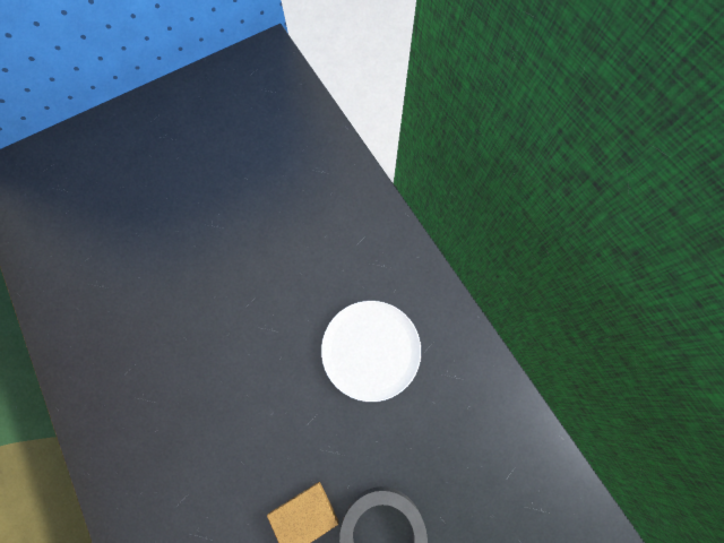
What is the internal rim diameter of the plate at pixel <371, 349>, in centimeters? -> Approximately 13.9 cm
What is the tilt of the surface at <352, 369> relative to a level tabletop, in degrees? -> Approximately 0 deg
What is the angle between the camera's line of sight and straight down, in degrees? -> Approximately 17 deg
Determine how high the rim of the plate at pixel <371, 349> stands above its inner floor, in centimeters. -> Approximately 0.8 cm
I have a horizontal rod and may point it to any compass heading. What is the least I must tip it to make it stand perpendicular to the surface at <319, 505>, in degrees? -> Approximately 89 deg
